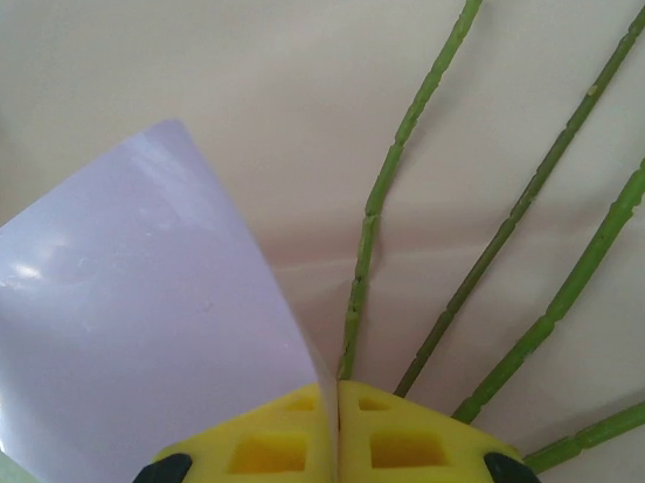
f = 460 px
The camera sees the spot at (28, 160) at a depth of 10in.
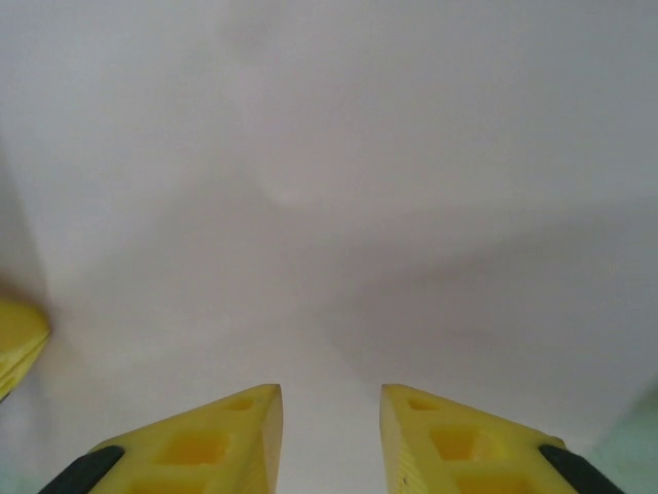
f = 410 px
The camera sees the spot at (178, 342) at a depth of 7in.
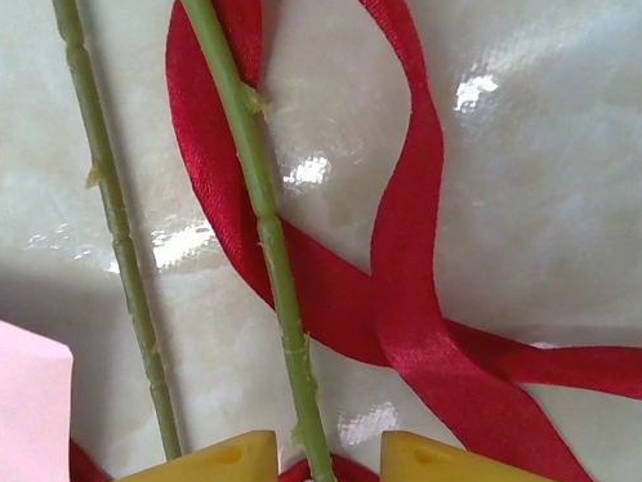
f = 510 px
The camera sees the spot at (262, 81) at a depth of 4in.
